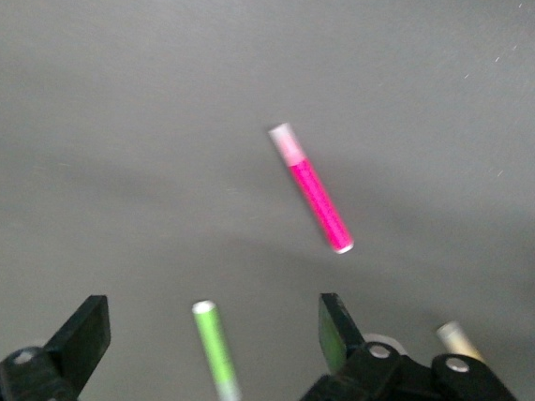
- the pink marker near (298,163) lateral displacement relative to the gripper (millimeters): right: 62
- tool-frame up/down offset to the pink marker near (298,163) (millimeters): up: 64
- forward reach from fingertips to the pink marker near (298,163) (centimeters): 16
